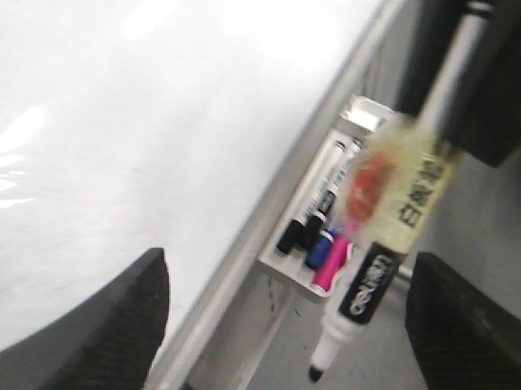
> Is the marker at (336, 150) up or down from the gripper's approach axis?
down
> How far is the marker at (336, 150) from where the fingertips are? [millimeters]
391
